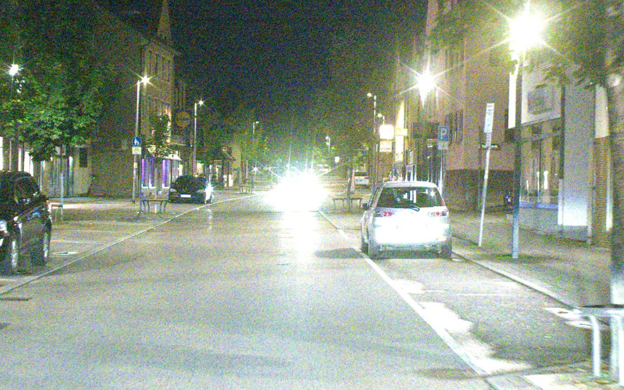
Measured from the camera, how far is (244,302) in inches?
794

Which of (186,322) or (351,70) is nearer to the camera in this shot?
(186,322)

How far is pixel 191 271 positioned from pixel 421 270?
3939 mm

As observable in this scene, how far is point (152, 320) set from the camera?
17.6 meters

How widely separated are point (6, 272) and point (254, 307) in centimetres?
682

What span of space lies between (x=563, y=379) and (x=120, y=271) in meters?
14.7

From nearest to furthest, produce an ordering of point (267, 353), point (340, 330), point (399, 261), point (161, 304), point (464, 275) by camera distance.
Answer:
point (267, 353)
point (340, 330)
point (161, 304)
point (464, 275)
point (399, 261)

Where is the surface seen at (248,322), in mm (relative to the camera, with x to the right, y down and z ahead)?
(-726, 1443, 17490)

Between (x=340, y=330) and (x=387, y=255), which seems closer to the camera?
(x=340, y=330)

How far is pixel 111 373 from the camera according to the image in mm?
12705

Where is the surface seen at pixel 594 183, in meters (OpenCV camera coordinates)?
(7.11, -0.28, 38.85)

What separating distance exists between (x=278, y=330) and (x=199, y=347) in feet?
5.92

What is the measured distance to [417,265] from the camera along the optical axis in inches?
1101

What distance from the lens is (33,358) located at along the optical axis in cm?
1389

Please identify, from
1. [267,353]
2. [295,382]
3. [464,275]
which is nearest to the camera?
[295,382]

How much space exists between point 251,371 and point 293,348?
76.4 inches

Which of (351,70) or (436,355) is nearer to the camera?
(436,355)

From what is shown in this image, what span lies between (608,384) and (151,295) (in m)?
10.2

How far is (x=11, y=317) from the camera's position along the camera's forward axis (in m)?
18.2

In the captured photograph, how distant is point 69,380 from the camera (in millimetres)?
12384

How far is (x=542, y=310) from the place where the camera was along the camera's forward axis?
19.0 metres

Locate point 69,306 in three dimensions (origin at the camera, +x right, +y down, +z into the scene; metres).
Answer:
(-3.09, 1.42, 19.58)

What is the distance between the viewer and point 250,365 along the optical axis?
13.4 meters
